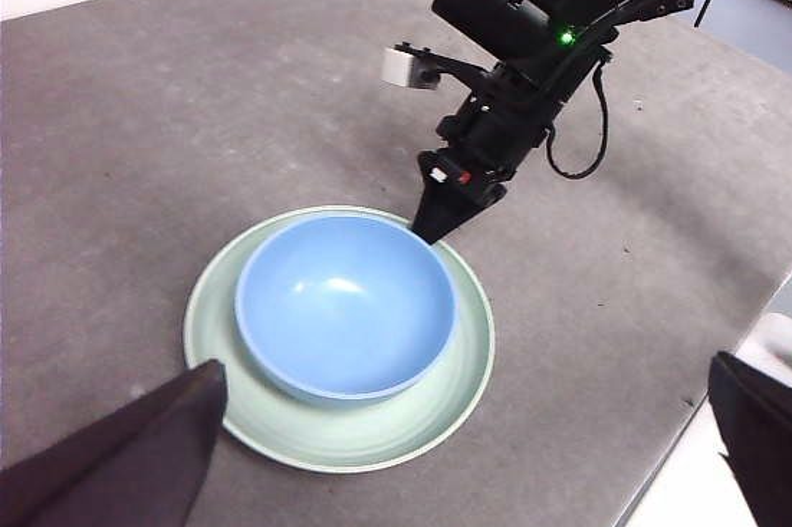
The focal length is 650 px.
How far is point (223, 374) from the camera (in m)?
0.124
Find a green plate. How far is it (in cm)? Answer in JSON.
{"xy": [305, 435], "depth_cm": 41.7}
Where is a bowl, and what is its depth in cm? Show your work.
Pixel: (347, 306)
Opposite edges: (236, 308), (454, 308)
Size in pixels = 454 − 236 = 218 px
Actual size ≈ 14.9 cm
Distance = focal length × actual size / size in pixels = 650 × 14.9 / 218 = 44.4 cm
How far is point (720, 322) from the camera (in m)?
0.581
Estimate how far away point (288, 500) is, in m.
0.403
